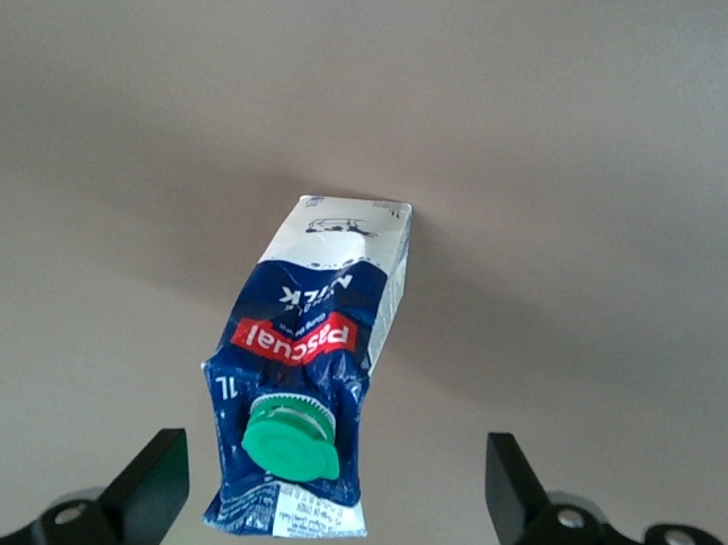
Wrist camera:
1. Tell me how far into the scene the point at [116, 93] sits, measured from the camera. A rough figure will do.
about 0.32 m
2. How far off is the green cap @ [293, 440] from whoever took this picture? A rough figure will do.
about 0.17 m
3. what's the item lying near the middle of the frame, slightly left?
a Pascual drink carton
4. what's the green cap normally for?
It seals the spout and is unscrewed to pour.
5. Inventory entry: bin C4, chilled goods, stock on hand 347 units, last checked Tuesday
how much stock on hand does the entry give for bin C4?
347 units
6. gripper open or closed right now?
open
